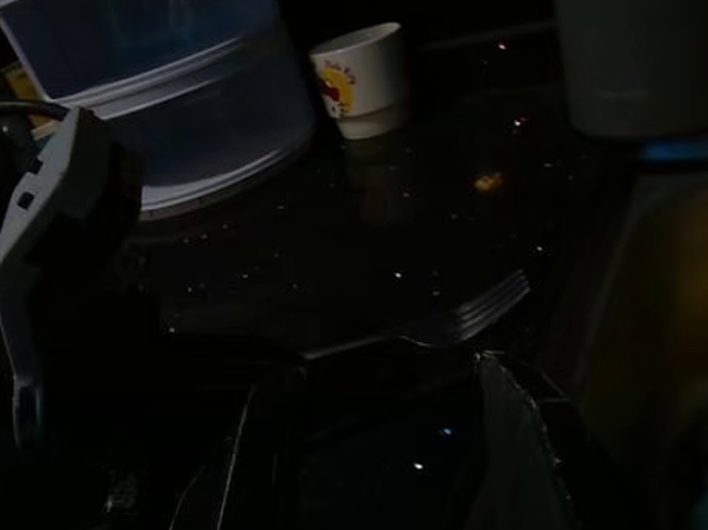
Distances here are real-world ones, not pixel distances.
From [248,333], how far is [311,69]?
13.46 inches

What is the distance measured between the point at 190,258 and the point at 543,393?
382 mm

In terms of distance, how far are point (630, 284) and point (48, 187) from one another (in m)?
0.301

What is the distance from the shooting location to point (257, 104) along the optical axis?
524 mm

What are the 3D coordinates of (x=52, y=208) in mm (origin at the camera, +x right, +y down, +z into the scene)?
(-83, -16, 168)

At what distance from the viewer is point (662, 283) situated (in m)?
0.375

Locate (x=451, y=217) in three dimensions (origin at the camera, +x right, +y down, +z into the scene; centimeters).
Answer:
(5.9, -2.9, 37.5)

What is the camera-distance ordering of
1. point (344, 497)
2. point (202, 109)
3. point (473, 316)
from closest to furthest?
point (344, 497)
point (473, 316)
point (202, 109)

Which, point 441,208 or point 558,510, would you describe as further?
point 441,208

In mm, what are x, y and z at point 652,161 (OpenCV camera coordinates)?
(194, -68, 403)

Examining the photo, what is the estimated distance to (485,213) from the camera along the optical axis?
369mm

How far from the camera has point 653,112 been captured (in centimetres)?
37.4

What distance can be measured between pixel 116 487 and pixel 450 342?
5.91 inches

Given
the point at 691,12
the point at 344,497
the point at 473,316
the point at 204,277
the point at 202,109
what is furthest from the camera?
the point at 202,109

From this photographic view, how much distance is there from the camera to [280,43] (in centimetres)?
52.7

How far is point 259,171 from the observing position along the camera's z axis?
523 millimetres

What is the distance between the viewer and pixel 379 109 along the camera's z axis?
0.527 metres

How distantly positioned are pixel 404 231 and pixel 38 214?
24.0 centimetres

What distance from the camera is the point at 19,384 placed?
0.593ft

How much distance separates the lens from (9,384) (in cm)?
20.3

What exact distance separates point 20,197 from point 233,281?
0.706 feet

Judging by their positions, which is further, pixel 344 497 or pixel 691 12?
pixel 691 12

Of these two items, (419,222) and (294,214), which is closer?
(419,222)
